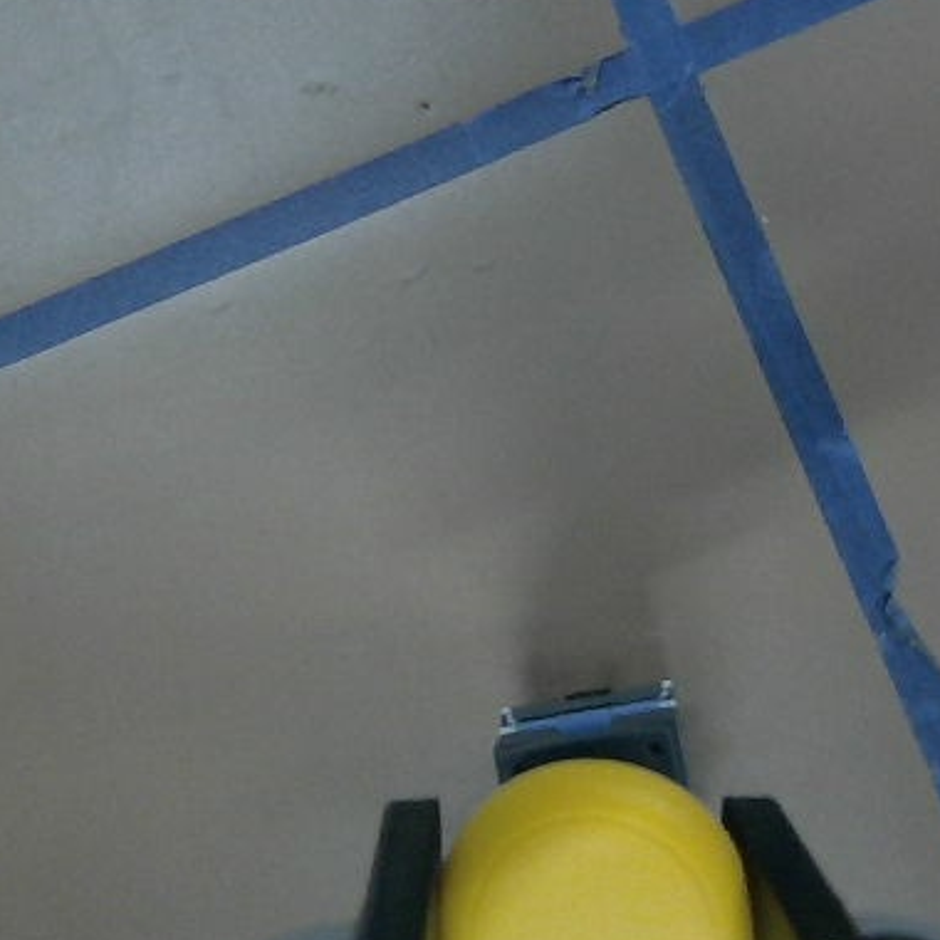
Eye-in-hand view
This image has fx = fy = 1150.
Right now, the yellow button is 0.6 in from the gripper tips.
